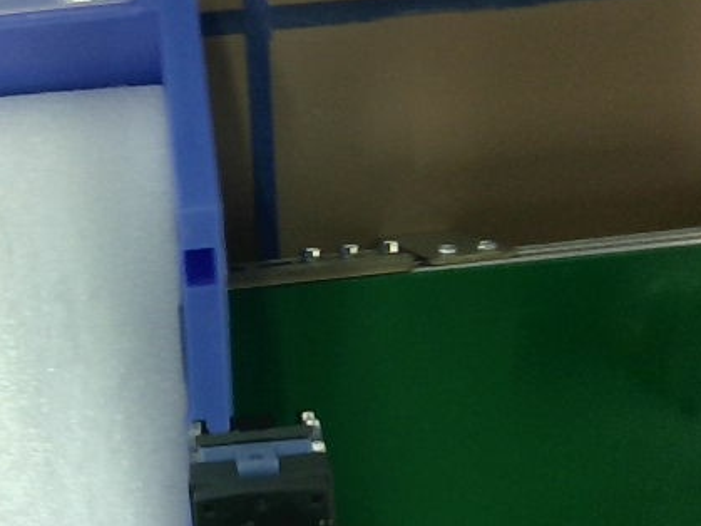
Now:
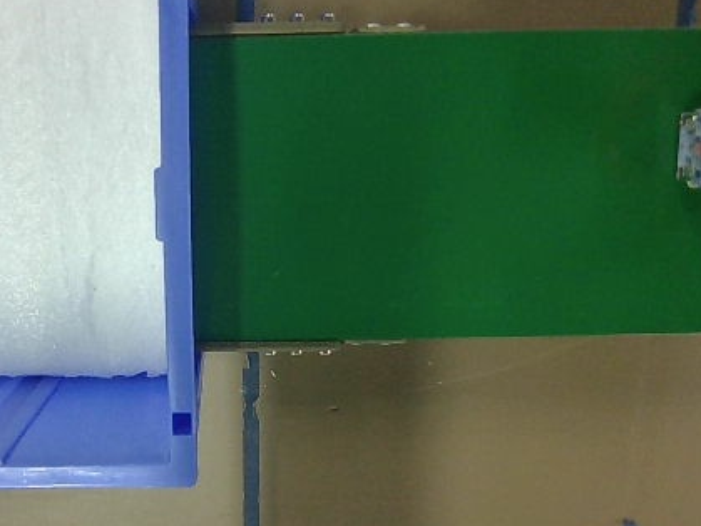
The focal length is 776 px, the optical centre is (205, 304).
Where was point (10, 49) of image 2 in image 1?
out of view
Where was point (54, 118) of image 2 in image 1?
[32, 375]
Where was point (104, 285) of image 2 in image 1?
out of view
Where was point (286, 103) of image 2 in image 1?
[338, 363]
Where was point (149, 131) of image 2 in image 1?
[156, 381]
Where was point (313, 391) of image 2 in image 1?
out of view
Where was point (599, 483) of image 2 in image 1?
out of view
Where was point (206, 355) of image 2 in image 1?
out of view
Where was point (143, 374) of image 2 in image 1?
out of view
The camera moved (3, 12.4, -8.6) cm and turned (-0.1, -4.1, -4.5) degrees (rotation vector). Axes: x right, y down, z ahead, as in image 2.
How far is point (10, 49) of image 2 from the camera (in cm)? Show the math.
Same point in image 1: out of view, so can't triangulate
Depth: about 40.7 cm
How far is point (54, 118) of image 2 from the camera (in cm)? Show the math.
Same point in image 1: (32, 375)
Lens distortion: small
With the camera's turn undone = (32, 375) rotated by (0.1, 4.1, 4.5) degrees = (85, 361)
Disparity in y = 361 - 118 = 243 px
Pixels from centre = 361 - 304 = 57 px
Depth = (focal length * move down - pixels from centre * move ahead) / disparity = (776 * 12.4 - 57 * (-8.6)) / 243 = (9622.4 - (-490.2)) / 243 = 10112.6 / 243 = 41.6 cm
